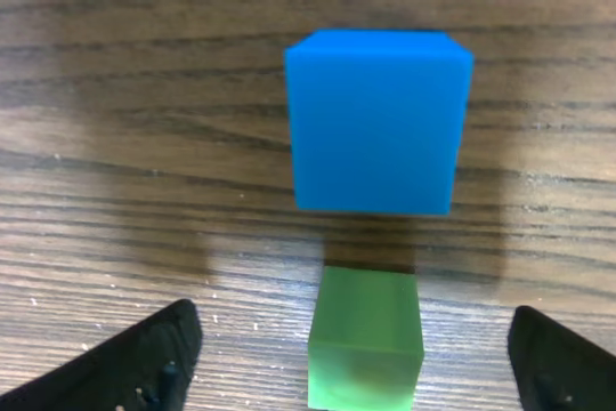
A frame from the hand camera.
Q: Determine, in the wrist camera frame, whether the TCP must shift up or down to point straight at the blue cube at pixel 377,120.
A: Up.
